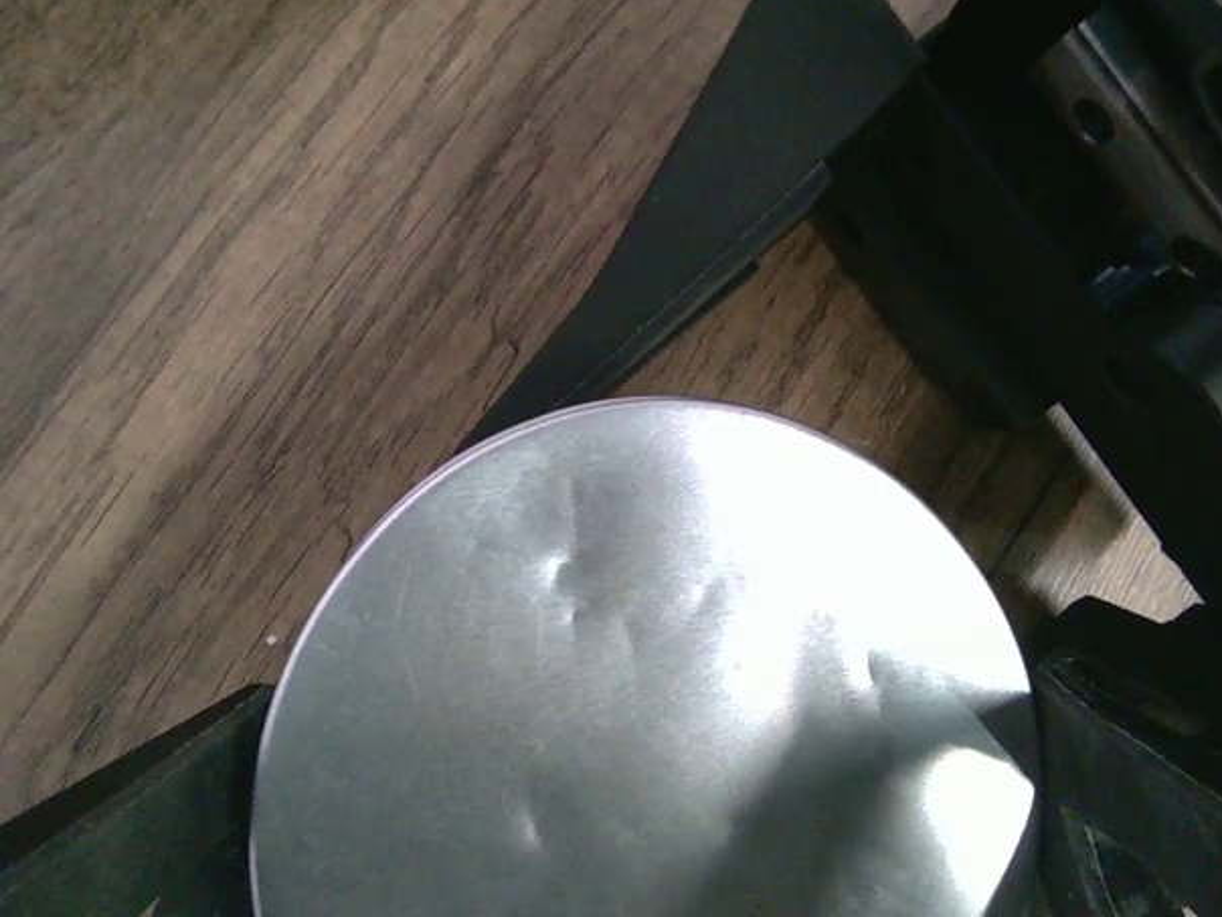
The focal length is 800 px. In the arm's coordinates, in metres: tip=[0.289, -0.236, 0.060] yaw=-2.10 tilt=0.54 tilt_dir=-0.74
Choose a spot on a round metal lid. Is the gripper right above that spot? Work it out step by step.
Round metal lid: at (658, 658)
Spot straight below the gripper: (660, 727)
Offset right in the image ≈ -0.002 m
Offset up in the image ≈ 0.011 m
Image right, in the arm's axes = (cos(yaw), sin(yaw)) = (cos(-2.10), sin(-2.10)) = (-0.505, -0.863)
Image up, in the arm's axes = (-sin(yaw), cos(yaw)) = (0.863, -0.505)
Move = offset right × image right + offset up × image up = -0.002 × (-0.505, -0.863) + 0.011 × (0.863, -0.505) = (0.011, -0.004) m
New position = tip + move = (0.289, -0.236) + (0.011, -0.004) = (0.300, -0.240) m
Length of the move = √(0.011² + (-0.004)²) = 0.012 m
Lined up (within 0.02 m)? 0.012 < 0.02, so yes
